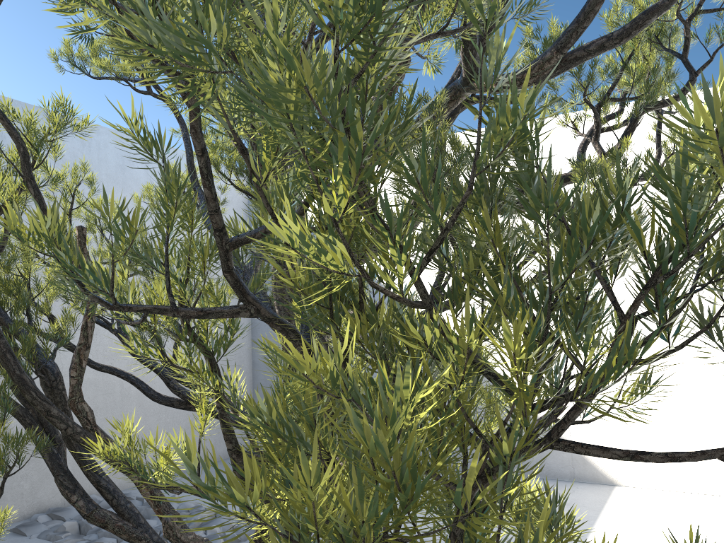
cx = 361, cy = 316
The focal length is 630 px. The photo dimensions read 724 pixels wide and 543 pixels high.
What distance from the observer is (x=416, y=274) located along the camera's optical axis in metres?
0.29

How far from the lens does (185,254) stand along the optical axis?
0.58m

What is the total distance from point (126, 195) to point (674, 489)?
4.58 m

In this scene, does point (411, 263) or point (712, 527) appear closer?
point (411, 263)

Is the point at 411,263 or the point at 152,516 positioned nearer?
the point at 411,263

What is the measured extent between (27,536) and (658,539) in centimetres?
366

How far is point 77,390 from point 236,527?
291 cm

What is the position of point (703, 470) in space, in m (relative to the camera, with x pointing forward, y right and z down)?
(4.26, 2.32, 1.05)

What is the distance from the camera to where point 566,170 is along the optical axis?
4.68 m

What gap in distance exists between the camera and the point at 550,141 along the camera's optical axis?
15.5ft

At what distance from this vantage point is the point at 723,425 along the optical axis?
4199mm

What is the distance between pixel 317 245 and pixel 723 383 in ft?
15.3

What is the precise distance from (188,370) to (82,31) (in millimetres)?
320

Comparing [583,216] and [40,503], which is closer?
[583,216]

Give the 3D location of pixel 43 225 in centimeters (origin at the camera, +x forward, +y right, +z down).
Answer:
(39, -20, -6)

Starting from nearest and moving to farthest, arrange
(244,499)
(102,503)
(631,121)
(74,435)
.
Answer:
(244,499) < (74,435) < (631,121) < (102,503)

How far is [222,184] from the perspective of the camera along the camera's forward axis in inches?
230

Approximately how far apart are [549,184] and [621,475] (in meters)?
4.74

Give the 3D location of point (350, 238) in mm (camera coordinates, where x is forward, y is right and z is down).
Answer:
(350, -7, -44)

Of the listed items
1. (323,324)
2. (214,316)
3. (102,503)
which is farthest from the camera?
(102,503)

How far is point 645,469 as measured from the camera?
4436mm

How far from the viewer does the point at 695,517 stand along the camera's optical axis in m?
3.79

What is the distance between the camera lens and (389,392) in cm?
24
